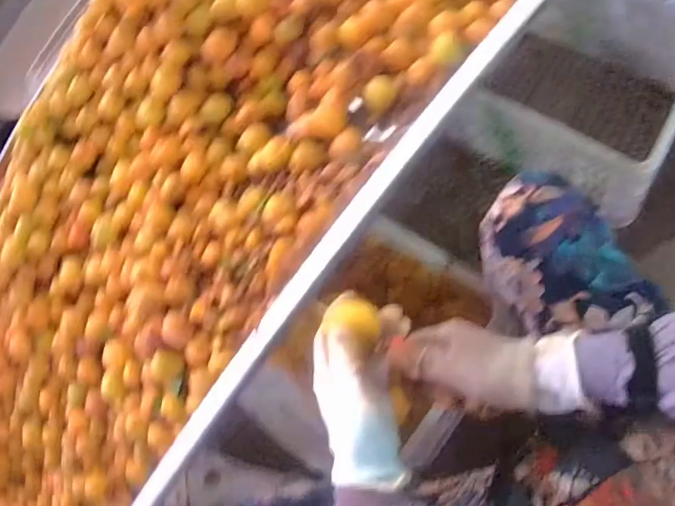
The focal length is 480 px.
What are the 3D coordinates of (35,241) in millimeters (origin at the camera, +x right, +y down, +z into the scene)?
(-503, -19, 666)

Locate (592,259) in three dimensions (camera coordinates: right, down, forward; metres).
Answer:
(0.229, 0.006, 0.384)

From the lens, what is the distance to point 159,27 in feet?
1.95

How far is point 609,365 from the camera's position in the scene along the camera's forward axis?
28.4cm

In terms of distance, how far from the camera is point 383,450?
0.35 metres

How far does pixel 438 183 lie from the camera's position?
3.109ft

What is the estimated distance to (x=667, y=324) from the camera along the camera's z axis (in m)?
0.27

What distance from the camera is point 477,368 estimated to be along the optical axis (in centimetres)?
32.6

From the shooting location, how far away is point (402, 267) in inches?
30.38

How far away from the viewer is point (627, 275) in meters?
0.39

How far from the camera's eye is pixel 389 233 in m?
0.68

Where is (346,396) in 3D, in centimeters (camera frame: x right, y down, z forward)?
(0.6, 11.3, 36.1)

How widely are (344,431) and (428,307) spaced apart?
0.39 m
